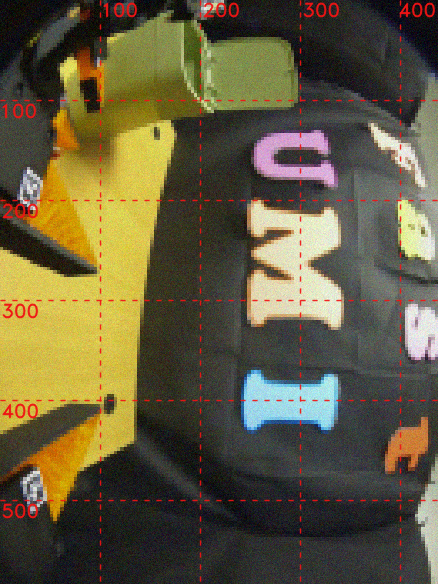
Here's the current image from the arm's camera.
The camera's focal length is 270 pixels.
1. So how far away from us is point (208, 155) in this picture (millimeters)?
828 millimeters.
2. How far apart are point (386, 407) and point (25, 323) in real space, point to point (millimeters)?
1037 millimeters.
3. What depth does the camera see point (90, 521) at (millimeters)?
473 millimeters.
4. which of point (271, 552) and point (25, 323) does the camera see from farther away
Point (271, 552).
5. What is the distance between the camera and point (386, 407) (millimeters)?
565 millimeters.
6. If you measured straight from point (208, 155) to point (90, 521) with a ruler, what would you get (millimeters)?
1333 millimeters.
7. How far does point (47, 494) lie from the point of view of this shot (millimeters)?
60 millimeters.
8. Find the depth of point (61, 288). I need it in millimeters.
428 millimeters.
